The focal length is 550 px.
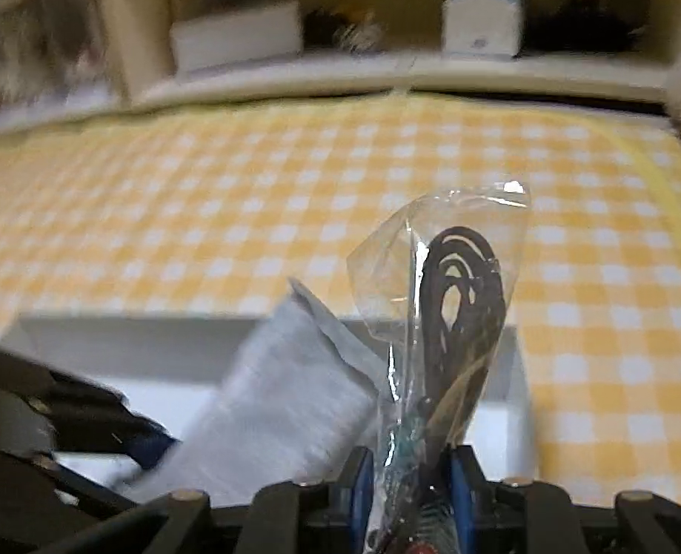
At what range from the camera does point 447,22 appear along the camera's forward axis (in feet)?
1.972

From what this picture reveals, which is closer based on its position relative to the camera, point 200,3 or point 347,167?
point 347,167

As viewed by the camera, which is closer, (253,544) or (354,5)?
(253,544)

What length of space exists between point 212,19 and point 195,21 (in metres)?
0.027

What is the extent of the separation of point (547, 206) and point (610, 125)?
0.535ft

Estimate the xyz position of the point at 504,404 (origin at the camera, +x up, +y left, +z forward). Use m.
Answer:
(-0.064, -0.082, 0.265)

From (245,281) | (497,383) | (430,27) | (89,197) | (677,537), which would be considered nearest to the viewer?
(677,537)

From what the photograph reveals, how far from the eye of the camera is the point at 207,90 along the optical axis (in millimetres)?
648

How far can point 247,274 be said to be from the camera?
1.267 ft

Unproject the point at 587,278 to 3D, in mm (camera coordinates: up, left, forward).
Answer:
(1, -158, 329)

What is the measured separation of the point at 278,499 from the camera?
0.086 metres

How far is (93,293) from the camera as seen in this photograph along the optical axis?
1.326 ft

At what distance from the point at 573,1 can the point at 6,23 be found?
2.851 feet

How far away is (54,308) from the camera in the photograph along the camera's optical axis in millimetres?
399

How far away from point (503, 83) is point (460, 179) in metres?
0.201

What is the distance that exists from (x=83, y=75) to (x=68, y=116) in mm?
73

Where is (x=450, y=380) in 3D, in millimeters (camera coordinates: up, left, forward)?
(-24, -25, 123)

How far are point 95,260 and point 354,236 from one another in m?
0.223

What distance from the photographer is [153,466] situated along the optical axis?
0.231m

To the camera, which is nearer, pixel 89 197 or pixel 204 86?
pixel 89 197

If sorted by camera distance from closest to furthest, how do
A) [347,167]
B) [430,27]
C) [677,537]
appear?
[677,537]
[347,167]
[430,27]

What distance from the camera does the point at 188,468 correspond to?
8.91 inches

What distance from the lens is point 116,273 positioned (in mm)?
417
